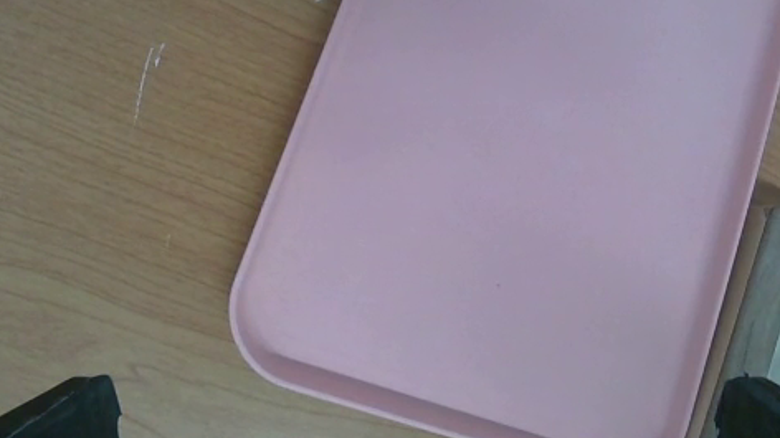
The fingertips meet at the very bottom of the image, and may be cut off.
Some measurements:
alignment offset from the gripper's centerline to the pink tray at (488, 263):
right by 32 mm and down by 86 mm
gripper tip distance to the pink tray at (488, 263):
205 mm
